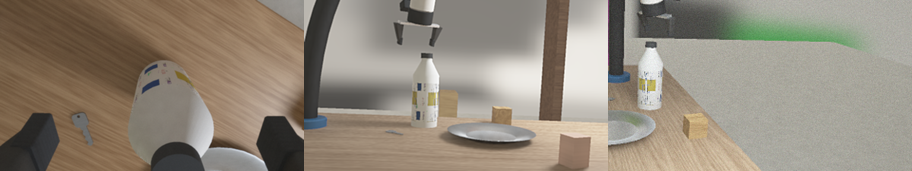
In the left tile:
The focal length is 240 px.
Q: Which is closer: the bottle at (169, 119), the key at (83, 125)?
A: bottle
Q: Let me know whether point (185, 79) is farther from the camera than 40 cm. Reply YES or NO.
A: NO
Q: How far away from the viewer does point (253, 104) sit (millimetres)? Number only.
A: 313
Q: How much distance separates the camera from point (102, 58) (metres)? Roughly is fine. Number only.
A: 0.30
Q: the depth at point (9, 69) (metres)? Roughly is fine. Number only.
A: 0.30
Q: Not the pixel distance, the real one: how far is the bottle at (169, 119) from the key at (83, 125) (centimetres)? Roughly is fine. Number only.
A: 20
